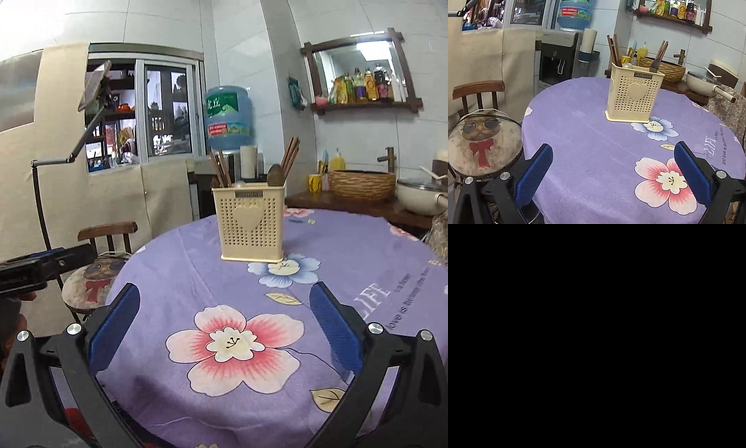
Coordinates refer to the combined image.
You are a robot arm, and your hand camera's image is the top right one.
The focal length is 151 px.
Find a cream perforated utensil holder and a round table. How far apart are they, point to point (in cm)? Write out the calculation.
Cream perforated utensil holder: at (634, 95), depth ≈ 41.0 cm
Round table: at (589, 156), depth ≈ 28.2 cm
Difference across the image ≈ 16.0 cm
Depth difference = 41.0 - 28.2 = 12.8 cm
Distance = √(difference across the image² + depth difference²) = √(16.0² + 12.8²) = 20.5 cm
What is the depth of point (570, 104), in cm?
47.5
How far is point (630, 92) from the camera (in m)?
0.403
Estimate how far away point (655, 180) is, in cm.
24.8
